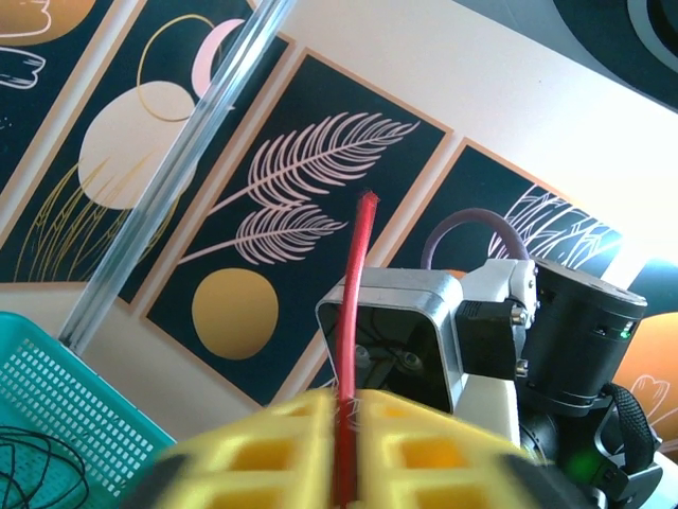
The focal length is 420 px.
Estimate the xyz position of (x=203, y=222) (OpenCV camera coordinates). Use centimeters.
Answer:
(-26.4, -6.9, 83.0)

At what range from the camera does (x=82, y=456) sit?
563 mm

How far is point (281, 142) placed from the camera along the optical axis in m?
0.804

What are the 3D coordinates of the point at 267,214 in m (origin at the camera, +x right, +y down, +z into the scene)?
(-0.133, -0.081, 0.806)

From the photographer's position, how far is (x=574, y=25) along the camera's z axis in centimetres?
203.0

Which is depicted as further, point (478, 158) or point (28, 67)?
point (478, 158)

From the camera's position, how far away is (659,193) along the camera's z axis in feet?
2.224

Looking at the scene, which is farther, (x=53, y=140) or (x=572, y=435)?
(x=53, y=140)

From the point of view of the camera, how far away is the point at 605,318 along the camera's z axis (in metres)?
0.181

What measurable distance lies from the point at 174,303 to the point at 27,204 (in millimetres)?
312

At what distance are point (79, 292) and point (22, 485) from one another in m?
0.399

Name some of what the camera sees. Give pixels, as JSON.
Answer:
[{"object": "red cable", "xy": [350, 297]}]

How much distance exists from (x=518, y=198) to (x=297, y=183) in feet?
1.304

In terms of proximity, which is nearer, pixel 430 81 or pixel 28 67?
pixel 28 67

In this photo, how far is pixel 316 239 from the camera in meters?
0.786

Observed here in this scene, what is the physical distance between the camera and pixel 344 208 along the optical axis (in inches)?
30.60

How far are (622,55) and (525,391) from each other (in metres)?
2.428

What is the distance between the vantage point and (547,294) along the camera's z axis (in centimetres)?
19.7
